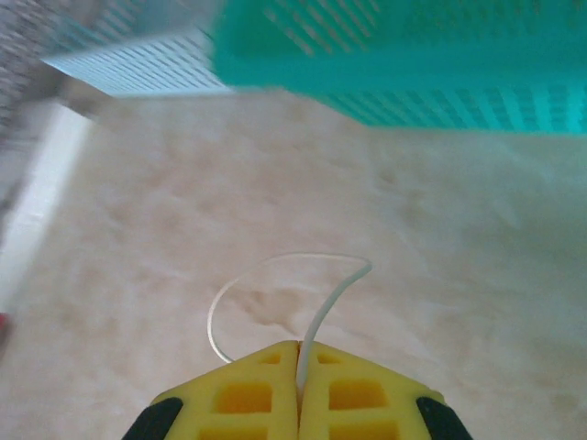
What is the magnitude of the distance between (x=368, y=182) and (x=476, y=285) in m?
0.09

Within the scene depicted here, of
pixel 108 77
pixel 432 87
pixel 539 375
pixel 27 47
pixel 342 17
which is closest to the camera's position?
pixel 432 87

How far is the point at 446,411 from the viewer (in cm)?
6.0

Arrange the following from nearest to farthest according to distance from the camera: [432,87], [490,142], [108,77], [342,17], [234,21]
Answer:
[432,87] → [234,21] → [490,142] → [342,17] → [108,77]

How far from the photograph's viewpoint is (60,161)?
0.45m

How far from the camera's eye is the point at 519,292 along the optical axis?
167mm

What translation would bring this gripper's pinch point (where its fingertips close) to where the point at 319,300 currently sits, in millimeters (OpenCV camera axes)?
(15, 11, 128)

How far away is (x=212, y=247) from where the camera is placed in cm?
28.3

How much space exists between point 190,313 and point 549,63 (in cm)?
25.8

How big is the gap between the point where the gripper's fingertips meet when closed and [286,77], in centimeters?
10.4

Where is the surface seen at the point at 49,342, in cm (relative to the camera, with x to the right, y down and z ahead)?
(-24.9, 12.1, 36.5)

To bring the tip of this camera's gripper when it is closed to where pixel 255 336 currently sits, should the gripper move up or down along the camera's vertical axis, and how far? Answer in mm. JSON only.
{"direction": "down", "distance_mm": 39}

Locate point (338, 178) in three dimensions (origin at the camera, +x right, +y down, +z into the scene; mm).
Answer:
(30, -30, 240)

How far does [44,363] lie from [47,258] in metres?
0.13

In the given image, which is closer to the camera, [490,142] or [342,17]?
[490,142]

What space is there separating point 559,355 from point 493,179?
0.09 m

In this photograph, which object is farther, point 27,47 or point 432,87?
point 27,47

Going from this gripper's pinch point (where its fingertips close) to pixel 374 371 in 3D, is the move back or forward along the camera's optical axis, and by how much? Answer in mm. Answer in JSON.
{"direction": "back", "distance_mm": 20}

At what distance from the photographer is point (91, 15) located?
0.42 metres

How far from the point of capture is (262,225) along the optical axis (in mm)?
263

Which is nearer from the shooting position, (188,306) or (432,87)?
(432,87)

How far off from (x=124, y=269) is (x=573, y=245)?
0.34 metres

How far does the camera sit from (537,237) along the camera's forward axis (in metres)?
0.17

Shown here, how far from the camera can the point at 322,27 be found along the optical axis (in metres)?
0.21

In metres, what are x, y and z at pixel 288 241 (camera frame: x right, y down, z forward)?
(-0.004, 0.012, 0.246)

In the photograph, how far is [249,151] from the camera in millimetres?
295

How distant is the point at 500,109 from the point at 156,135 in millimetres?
326
